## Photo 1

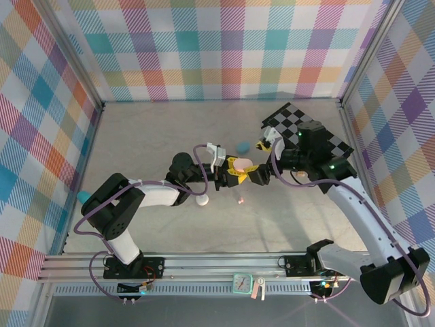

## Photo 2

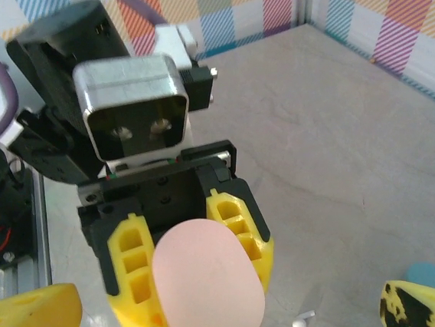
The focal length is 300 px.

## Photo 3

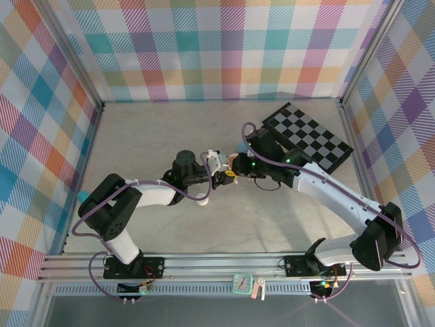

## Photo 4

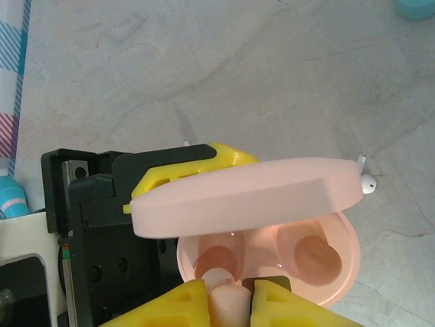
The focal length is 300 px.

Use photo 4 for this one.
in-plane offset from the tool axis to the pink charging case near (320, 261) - 3 centimetres right and 1 centimetre up
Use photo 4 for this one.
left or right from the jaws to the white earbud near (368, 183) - right
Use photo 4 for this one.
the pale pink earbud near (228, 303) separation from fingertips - 1 centimetre
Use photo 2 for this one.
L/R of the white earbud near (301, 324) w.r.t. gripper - right
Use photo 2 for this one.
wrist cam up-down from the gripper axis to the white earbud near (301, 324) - 22 centimetres down
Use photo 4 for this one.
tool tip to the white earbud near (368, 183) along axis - 15 centimetres
